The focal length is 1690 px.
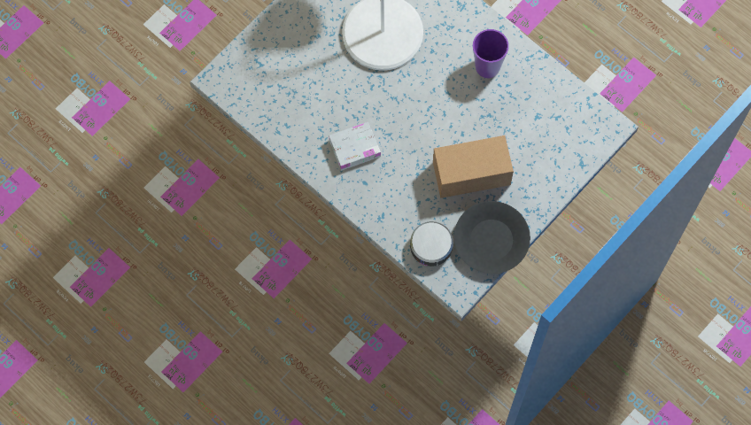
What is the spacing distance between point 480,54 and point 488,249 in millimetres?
414

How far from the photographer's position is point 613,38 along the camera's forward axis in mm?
4292

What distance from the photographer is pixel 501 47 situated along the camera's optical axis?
343.1 cm

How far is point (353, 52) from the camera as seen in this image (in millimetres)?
3481

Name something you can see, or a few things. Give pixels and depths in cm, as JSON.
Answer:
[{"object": "plate", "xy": [491, 237], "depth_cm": 336.7}]

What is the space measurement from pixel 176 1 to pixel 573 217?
115.5 centimetres

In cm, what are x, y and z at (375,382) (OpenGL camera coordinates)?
(0.1, -40.3, -401.5)

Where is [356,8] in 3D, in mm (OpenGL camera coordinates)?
(-40, 424, -3513)

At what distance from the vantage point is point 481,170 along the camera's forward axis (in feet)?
10.923

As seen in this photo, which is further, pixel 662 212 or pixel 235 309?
pixel 235 309

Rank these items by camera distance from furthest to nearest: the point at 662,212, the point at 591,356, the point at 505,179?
the point at 591,356, the point at 505,179, the point at 662,212

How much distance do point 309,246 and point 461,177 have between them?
2.879 ft

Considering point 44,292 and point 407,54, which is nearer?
point 407,54

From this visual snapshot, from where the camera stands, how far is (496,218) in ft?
11.083

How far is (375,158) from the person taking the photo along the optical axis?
342.2cm

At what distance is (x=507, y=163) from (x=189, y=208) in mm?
1094

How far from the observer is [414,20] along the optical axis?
350.3cm

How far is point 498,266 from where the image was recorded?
3.337m
